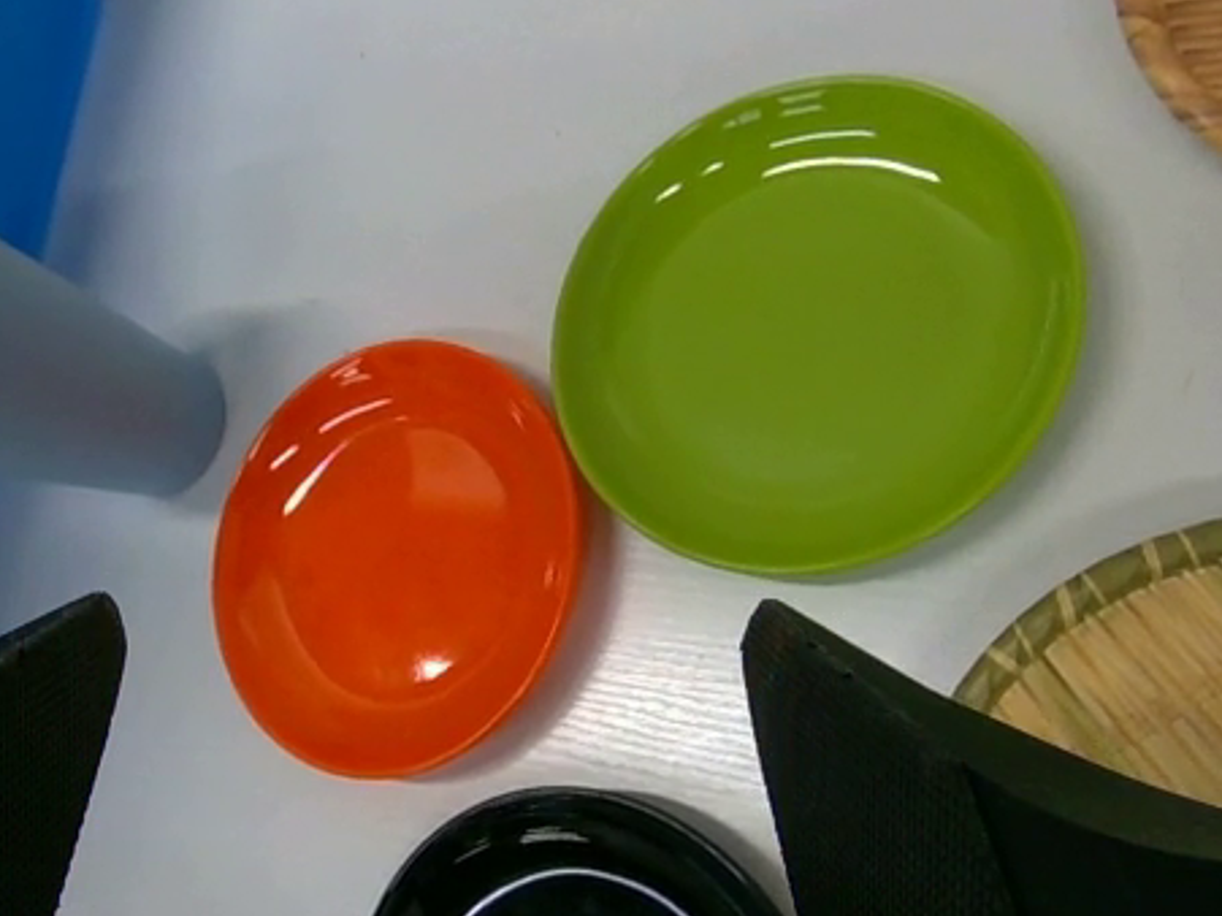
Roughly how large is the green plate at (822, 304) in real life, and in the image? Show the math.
Actual span ≈ 14.9 cm
Opposite edges: (626, 518), (1011, 133)
Span in the image = √((1011 − 626)² + (518 − 133)²) = 544 px
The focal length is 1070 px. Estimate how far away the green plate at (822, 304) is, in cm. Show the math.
Depth = focal length × actual span / span in the image = 1070 × 14.9 / 544 = 29.3 cm
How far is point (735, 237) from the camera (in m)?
0.332
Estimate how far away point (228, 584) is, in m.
0.397
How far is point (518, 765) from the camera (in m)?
0.335
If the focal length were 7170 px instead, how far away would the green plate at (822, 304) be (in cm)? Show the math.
Depth = focal length × actual span / span in the image = 7170 × 14.9 / 544 = 196.4 cm
